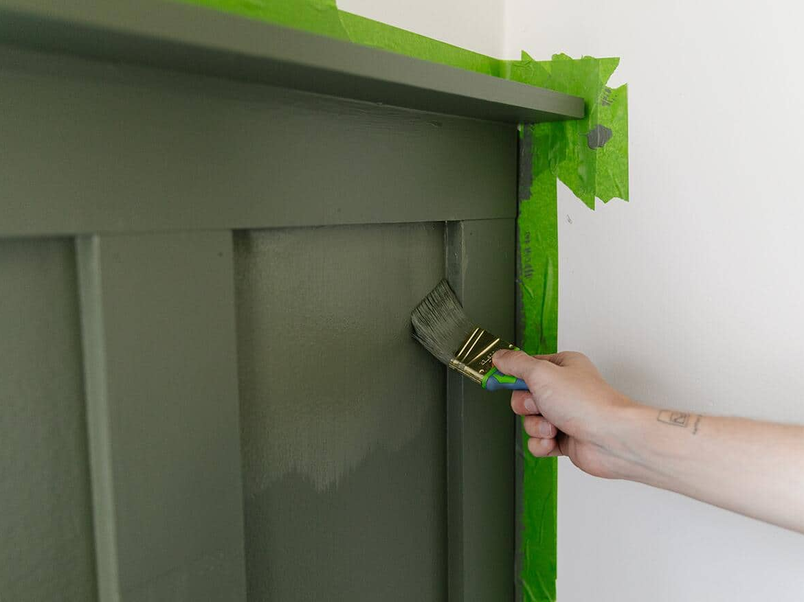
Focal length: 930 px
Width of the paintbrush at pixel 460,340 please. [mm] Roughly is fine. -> Around 44mm, I'd say.
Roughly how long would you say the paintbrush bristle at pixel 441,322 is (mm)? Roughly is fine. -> around 74mm
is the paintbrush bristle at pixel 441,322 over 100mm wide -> no
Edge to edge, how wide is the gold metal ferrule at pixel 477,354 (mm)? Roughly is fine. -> Maybe 44mm.
